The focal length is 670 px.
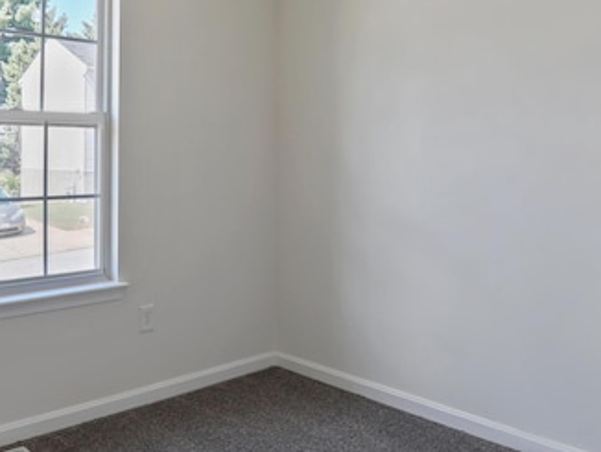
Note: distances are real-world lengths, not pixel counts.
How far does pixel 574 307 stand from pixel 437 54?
3.94ft

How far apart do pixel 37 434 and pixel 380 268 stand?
174cm

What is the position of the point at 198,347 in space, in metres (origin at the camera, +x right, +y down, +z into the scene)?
(-0.54, 0.62, 3.56)

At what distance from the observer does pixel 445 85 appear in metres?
3.07

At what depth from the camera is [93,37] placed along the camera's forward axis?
301 centimetres

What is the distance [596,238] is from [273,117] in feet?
5.95

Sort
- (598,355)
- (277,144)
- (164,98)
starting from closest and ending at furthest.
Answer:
1. (598,355)
2. (164,98)
3. (277,144)

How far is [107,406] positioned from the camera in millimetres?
3161

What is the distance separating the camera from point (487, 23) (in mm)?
2909

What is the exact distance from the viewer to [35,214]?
9.49 ft

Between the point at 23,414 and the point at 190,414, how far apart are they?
0.76 meters

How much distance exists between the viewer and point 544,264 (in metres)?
2.85

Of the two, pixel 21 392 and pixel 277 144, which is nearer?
pixel 21 392

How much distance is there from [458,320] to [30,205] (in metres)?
1.96

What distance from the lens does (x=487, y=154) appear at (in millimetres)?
2972

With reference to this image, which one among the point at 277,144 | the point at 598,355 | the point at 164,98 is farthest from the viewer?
the point at 277,144

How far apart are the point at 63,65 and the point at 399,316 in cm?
197

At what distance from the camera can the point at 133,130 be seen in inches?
124

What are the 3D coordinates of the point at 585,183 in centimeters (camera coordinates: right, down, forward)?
(108, -17, 270)

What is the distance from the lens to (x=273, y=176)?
12.6 feet

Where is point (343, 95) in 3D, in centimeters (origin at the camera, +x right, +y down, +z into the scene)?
(22, -68, 347)

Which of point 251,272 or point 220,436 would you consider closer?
point 220,436

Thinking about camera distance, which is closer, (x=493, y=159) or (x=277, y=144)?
(x=493, y=159)
